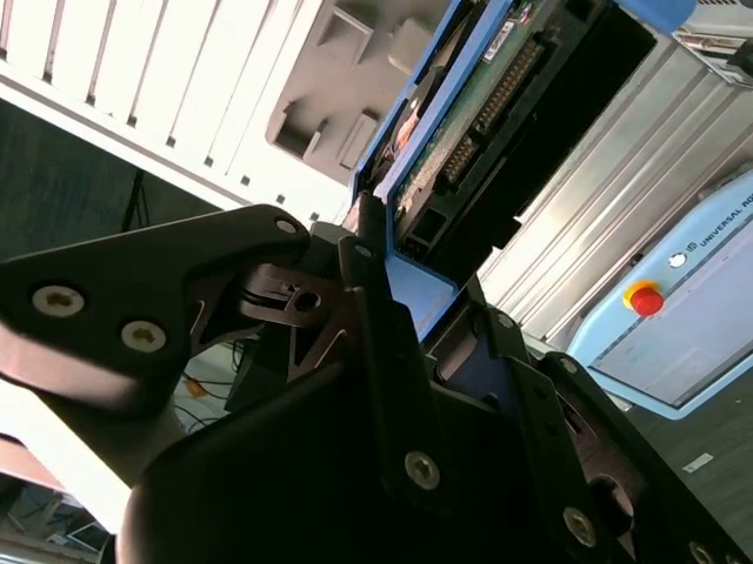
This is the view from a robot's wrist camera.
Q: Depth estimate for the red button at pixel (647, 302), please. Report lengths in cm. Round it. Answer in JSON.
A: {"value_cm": 47}
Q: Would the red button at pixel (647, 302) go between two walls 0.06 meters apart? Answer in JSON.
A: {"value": true}
